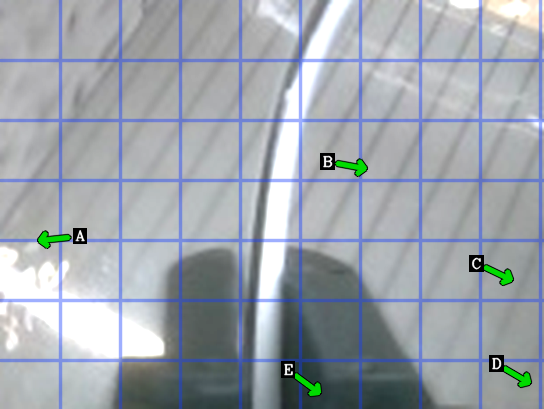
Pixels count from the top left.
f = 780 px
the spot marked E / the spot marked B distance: 14.8 cm.
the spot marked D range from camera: 20.0 cm.
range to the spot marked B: 22.1 cm.
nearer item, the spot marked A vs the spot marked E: The spot marked E.
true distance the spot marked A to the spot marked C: 12.6 cm.
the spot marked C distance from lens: 21.1 cm.
